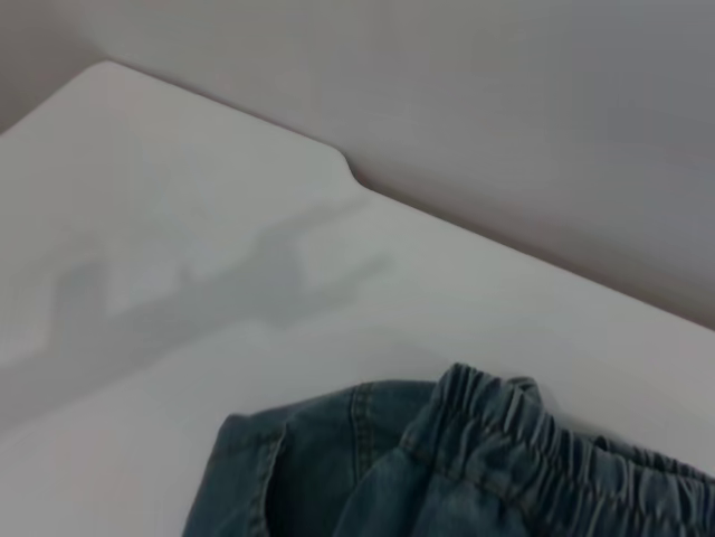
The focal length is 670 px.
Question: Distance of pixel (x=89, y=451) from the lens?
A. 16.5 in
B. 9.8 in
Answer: A.

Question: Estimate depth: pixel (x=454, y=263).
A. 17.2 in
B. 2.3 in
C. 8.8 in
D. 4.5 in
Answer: A.

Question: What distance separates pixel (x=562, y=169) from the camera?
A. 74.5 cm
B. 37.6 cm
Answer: B.

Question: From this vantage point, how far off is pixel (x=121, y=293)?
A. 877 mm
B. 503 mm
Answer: B.

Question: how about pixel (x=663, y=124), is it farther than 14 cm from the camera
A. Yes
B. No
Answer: A.

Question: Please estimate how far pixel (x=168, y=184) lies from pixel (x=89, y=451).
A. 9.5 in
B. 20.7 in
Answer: A.

